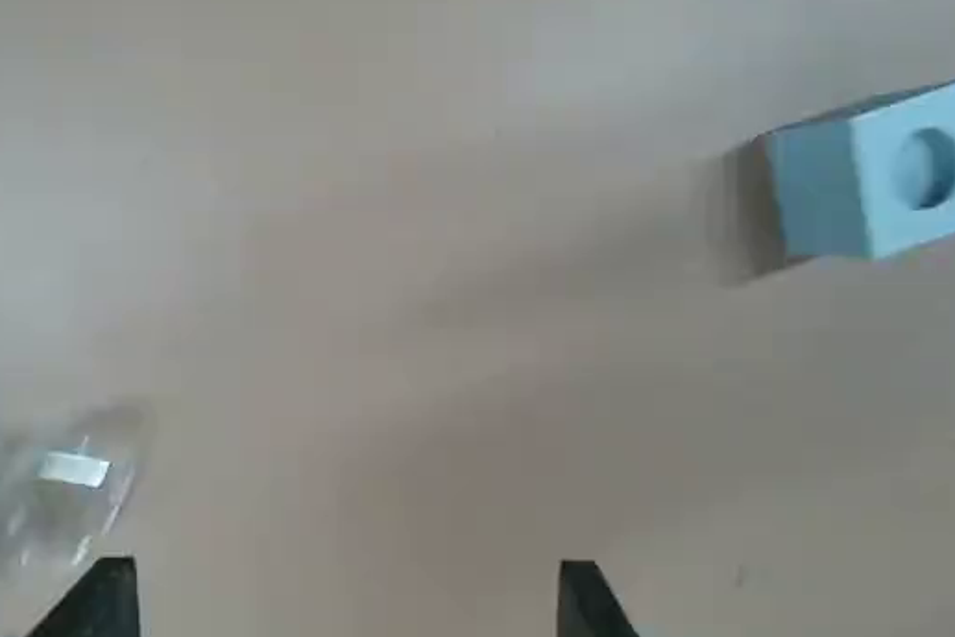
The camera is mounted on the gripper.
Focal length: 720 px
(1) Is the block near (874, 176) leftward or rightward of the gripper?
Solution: right
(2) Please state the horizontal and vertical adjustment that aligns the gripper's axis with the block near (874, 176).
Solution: 0.299 m to the right / 0.114 m up
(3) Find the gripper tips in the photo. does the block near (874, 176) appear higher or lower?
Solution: higher
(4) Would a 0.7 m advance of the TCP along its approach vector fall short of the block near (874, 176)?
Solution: no
